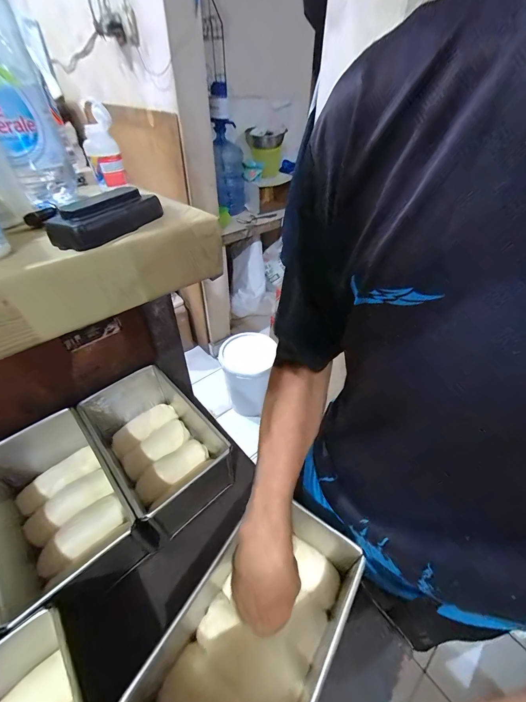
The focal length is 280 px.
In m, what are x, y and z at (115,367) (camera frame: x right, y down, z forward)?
(-0.270, 0.030, 0.521)

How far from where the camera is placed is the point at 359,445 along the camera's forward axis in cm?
34.8

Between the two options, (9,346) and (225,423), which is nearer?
(9,346)

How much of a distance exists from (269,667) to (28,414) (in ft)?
1.616

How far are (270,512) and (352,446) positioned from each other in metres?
0.133

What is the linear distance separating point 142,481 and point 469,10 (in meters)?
0.639

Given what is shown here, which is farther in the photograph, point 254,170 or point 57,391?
point 254,170

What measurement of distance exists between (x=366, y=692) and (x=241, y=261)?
1837mm

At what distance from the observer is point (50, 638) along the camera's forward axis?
1.204 feet

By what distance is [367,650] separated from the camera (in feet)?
1.267

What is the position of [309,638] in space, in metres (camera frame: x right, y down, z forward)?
(0.060, 0.377, 0.374)

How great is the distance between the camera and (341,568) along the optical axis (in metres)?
0.413

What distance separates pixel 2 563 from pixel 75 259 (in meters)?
0.477

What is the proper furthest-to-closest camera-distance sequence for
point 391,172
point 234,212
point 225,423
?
point 234,212
point 225,423
point 391,172

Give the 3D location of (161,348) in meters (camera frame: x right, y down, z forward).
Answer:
(-0.198, -0.005, 0.553)

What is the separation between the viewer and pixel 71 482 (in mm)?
508

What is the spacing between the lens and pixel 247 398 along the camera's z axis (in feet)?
4.718

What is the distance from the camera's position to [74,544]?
1.433ft

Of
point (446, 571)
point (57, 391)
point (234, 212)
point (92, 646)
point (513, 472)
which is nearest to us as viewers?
point (513, 472)

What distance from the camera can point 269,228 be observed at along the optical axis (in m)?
1.758

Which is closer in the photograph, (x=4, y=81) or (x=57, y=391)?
(x=4, y=81)

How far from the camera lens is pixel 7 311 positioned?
0.724ft

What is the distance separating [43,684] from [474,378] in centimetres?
58.0
